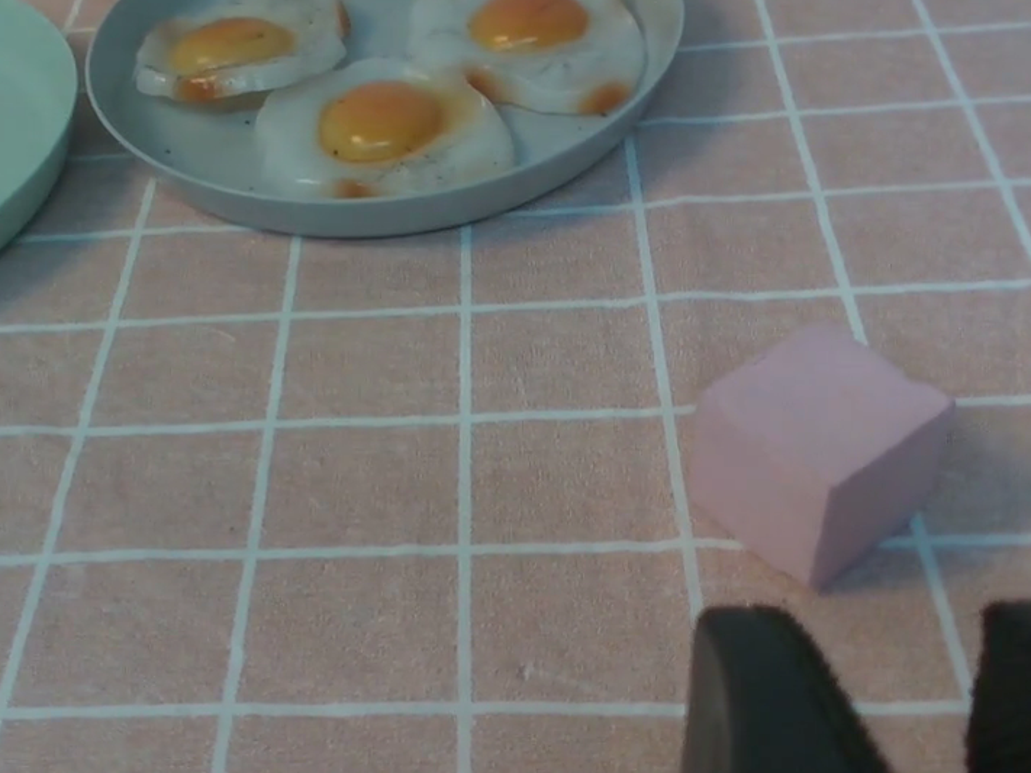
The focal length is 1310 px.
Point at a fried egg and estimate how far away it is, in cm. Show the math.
Pixel: (532, 26)
Opposite edges: (410, 33), (644, 44)
Apparent size = √((644 - 410)² + (44 - 33)²) = 234 px
Real size ≈ 7.6 cm
Distance from the camera = focal length · real size / apparent size = 1310 · 7.6 / 234 = 42.5 cm
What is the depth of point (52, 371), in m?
0.348
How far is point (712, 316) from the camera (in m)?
0.335
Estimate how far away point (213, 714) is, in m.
0.268
